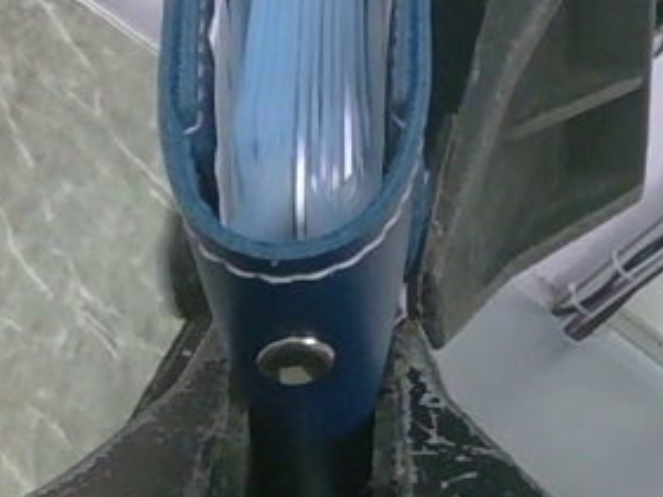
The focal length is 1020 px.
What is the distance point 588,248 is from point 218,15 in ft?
2.759

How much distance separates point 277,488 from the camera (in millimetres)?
84

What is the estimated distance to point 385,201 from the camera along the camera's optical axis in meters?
0.085

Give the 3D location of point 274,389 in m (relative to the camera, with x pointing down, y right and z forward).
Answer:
(0.014, -0.005, 0.102)

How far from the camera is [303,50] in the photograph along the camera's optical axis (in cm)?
9.5

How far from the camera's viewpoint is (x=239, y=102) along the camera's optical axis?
92 millimetres

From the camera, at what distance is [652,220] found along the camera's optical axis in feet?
2.809

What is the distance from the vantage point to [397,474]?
0.088 metres

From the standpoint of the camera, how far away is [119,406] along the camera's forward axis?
23.63 inches

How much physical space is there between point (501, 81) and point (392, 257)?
7.7 centimetres

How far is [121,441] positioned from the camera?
9.4 cm

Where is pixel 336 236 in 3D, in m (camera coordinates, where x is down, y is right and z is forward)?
(-0.001, 0.001, 0.083)

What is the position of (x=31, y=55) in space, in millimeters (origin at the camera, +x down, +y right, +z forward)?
(-140, -215, 741)

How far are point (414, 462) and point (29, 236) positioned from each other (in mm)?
584

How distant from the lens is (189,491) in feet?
0.269

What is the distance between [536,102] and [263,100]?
0.290 ft
